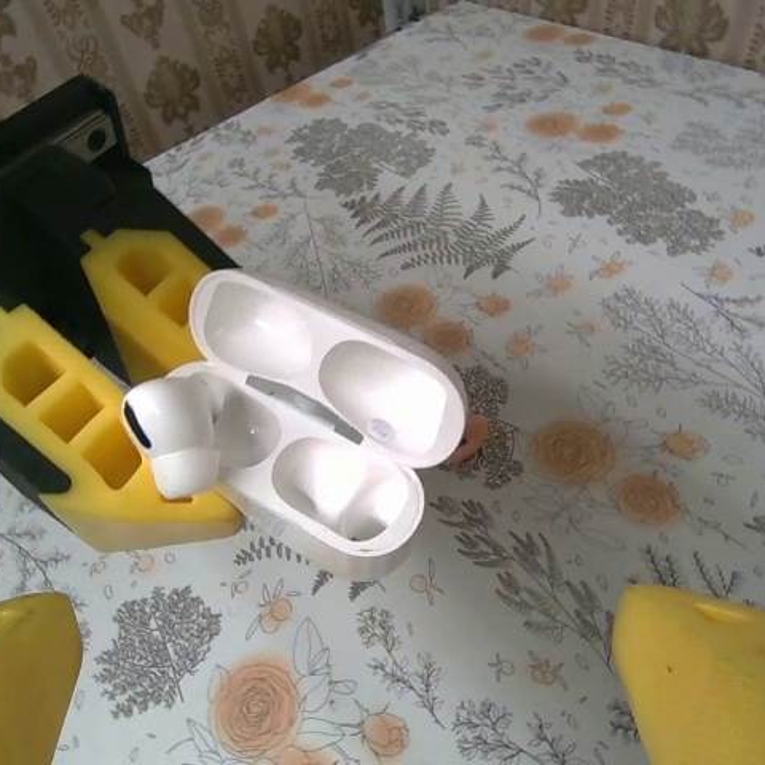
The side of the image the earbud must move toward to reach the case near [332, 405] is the right.
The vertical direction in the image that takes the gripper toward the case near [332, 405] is up.
